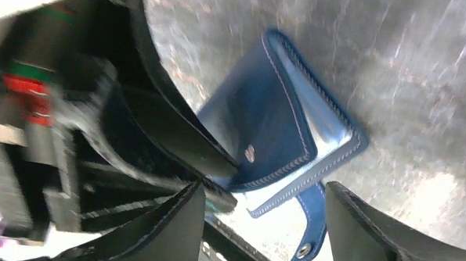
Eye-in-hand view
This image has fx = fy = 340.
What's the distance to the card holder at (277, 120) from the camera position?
17.2cm

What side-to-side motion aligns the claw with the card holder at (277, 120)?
0.6cm to the right

